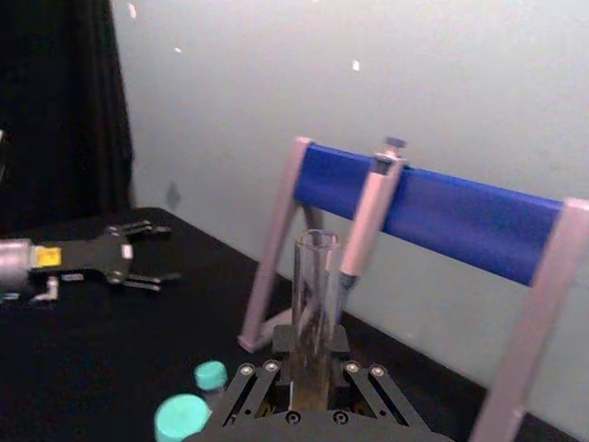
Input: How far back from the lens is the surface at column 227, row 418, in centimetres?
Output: roughly 11.2 cm
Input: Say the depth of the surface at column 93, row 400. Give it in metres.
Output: roughly 0.385 m
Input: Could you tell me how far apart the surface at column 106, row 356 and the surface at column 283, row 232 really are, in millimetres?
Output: roughly 269 mm
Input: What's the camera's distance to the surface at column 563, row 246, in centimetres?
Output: roughly 26.1 cm
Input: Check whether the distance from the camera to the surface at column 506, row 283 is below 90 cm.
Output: yes
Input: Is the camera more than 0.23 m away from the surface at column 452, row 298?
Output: yes
